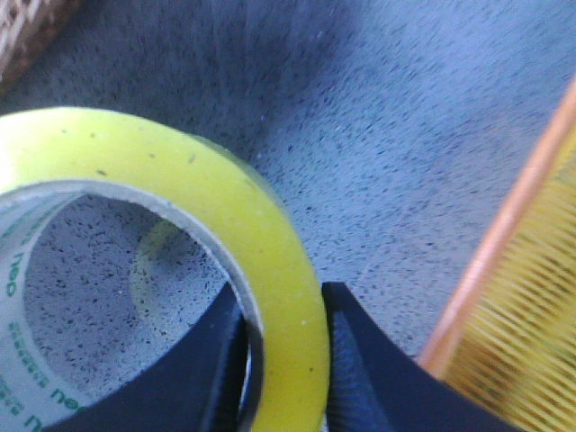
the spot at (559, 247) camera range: 10.1 in.
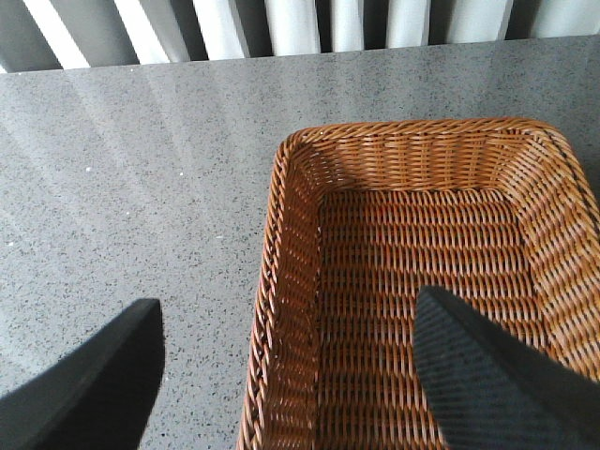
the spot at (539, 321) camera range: 13.7 in.
